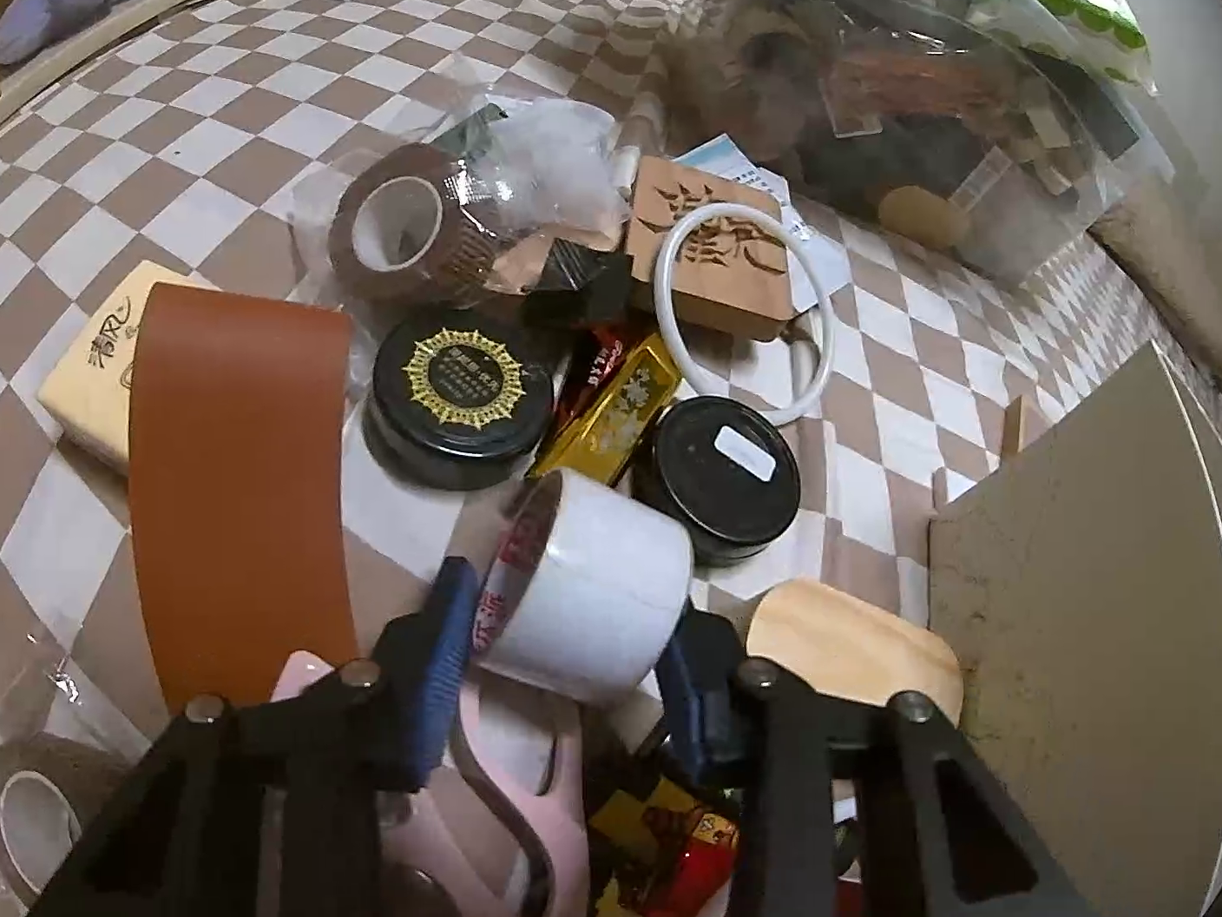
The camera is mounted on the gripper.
<question>The white tape roll located at (590, 576) doesn't move. Which way, right or left, does the brown tape roll located at (238, 379) need to travel in the image to reach it? Return JSON.</question>
<answer>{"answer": "right"}</answer>
<question>in the photo, does the white tape roll located at (590, 576) have to go down or up to get to the brown tape roll located at (238, 379)? Return JSON.</question>
<answer>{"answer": "up"}</answer>
<question>Please say whether the black round tin located at (460, 403) appears left or right of the brown tape roll located at (238, 379) in the photo. Return JSON.</question>
<answer>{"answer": "right"}</answer>
<question>Judging by depth from the camera, is the black round tin located at (460, 403) farther or closer than the brown tape roll located at (238, 379)? Return JSON.</question>
<answer>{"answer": "farther"}</answer>
<question>Seen in the photo, is the gold wrapper positioned left or right of the brown tape roll located at (238, 379)? Return JSON.</question>
<answer>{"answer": "right"}</answer>
<question>In image coordinates, must the gold wrapper move up or down to reach the white tape roll located at (590, 576)? Return JSON.</question>
<answer>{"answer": "down"}</answer>
<question>When the gold wrapper is moved over to the white tape roll located at (590, 576), does it end up farther from the camera or closer to it? Return JSON.</question>
<answer>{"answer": "closer"}</answer>
<question>in the photo, does the white tape roll located at (590, 576) have to go down or up to get to the black round tin located at (460, 403)? Return JSON.</question>
<answer>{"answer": "up"}</answer>
